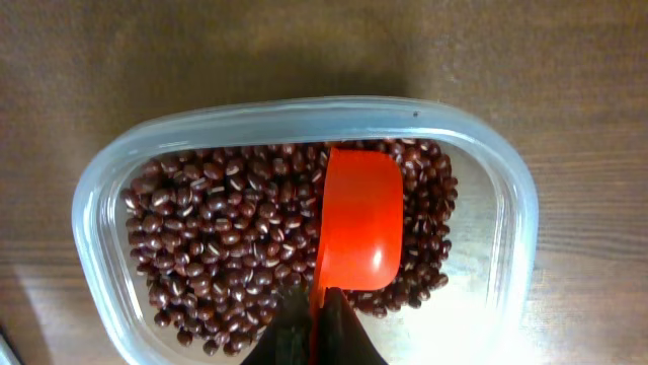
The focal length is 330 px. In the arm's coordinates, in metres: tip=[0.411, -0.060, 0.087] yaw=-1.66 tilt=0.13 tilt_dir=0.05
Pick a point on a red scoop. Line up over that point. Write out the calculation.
Red scoop: at (356, 228)
Where the gripper would land: (325, 194)
Offset right in the picture ≈ 0.011 m
Offset up in the picture ≈ 0.015 m (measured in the arm's xy plane; from this camera angle, the point appears below the landing spot)
Picture right, in the arm's axes = (cos(yaw), sin(yaw)) = (cos(-1.66), sin(-1.66)) = (-0.089, -0.996)
Picture up, in the arm's axes = (-sin(yaw), cos(yaw)) = (0.996, -0.089)
Move = offset right · picture right + offset up · picture up = 0.011 · (-0.089, -0.996) + 0.015 · (0.996, -0.089) = (0.014, -0.012) m
Target = tip + move = (0.411, -0.060) + (0.014, -0.012) = (0.425, -0.072) m
Distance to move = √(0.014² + (-0.012)²) = 0.018 m
Lined up to begin with (within 0.02 m)? 0.018 < 0.02, so yes
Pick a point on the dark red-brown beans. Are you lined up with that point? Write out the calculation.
Dark red-brown beans: at (224, 243)
Where the gripper would land: (325, 194)
Offset right in the picture ≈ -0.039 m
Offset up in the picture ≈ -0.001 m
Picture right, in the arm's axes = (cos(yaw), sin(yaw)) = (cos(-1.66), sin(-1.66)) = (-0.089, -0.996)
Picture up, in the arm's axes = (-sin(yaw), cos(yaw)) = (0.996, -0.089)
Move = offset right · picture right + offset up · picture up = -0.039 · (-0.089, -0.996) + (-0.001) · (0.996, -0.089) = (0.002, 0.039) m
Target = tip + move = (0.411, -0.060) + (0.002, 0.039) = (0.413, -0.021) m
Distance to move = √(0.002² + 0.039²) = 0.039 m
Lined up (within 0.02 m)? 0.039 ≥ 0.02, so no
